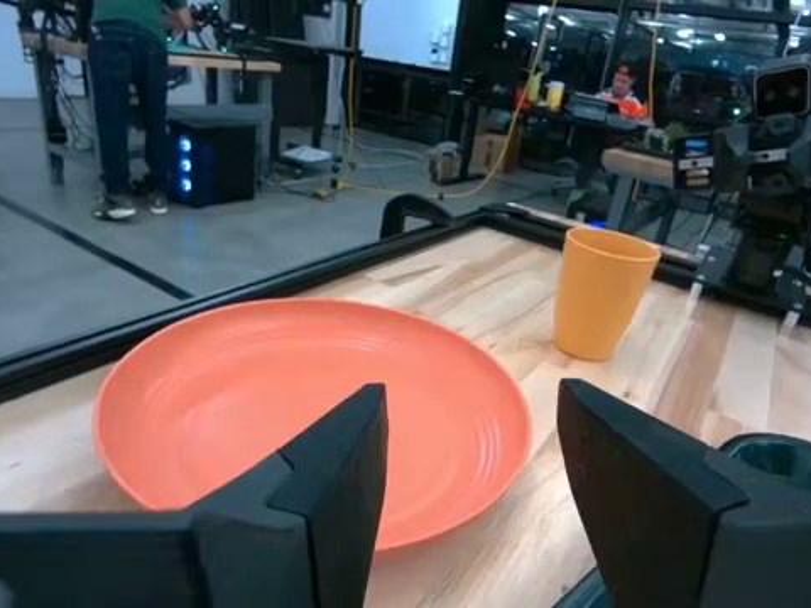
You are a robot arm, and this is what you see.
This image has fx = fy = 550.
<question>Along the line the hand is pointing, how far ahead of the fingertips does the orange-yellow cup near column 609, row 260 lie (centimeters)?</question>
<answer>32.8 centimeters</answer>
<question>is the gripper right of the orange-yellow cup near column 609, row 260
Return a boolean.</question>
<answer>False</answer>
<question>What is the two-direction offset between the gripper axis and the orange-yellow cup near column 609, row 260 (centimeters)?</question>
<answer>Right by 13.9 centimeters and down by 5.7 centimeters</answer>
